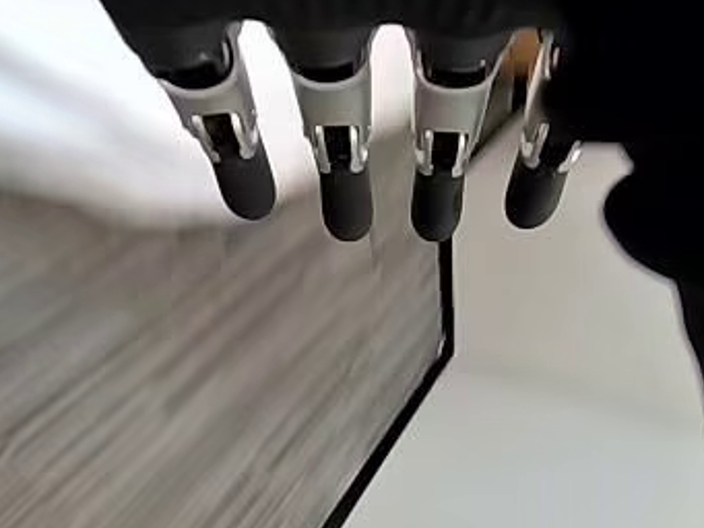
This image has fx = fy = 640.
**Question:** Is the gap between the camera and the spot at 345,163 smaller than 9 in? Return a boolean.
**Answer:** true

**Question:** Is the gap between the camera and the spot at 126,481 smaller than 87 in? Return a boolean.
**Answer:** true

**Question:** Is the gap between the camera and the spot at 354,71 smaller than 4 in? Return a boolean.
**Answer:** false

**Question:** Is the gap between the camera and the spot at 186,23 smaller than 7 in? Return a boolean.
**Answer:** true

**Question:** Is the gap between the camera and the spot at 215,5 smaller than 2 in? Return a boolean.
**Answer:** false

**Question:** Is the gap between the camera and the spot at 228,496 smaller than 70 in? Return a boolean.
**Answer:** true

